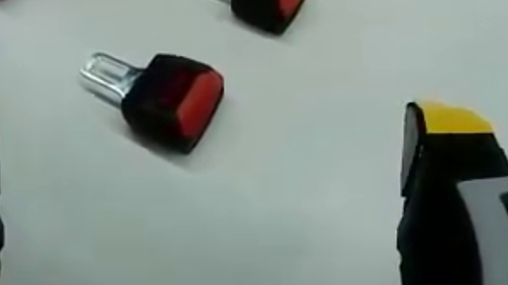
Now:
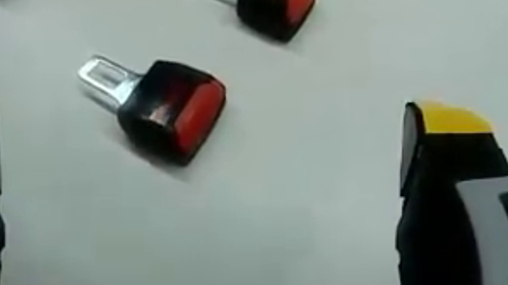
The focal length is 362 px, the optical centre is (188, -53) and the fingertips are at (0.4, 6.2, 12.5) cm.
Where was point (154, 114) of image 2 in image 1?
[155, 105]
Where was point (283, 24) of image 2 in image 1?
[276, 18]
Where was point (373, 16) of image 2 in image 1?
[364, 9]
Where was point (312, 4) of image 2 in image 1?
out of view
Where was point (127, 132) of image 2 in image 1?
[129, 123]
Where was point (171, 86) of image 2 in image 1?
[172, 77]
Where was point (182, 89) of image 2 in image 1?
[182, 80]
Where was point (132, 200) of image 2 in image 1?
[136, 190]
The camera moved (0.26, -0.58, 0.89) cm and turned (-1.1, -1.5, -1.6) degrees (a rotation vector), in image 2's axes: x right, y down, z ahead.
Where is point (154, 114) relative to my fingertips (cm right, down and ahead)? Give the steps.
Match in image 1: (155, 105)
Lens distortion: too large to triangulate
Depth ~ 17.1 cm
Right of the camera ~ -1.8 cm
Down from the camera ~ 8.6 cm
From the fingertips = (right, down, depth) - fingertips = (-1.8, 8.6, 17.1) - (0.4, 6.2, 12.5) = (-2.2, 2.4, 4.6) cm
Would the fingertips close on that exact spot? no
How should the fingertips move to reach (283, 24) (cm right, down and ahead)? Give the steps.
Match in image 1: (276, 18)
Lens distortion: too large to triangulate
Depth ~ 23.5 cm
Right of the camera ~ 6.4 cm
Down from the camera ~ 5.3 cm
From the fingertips = (right, down, depth) - fingertips = (6.4, 5.3, 23.5) - (0.4, 6.2, 12.5) = (6.0, -0.9, 11.0) cm
Would the fingertips close on that exact spot? no
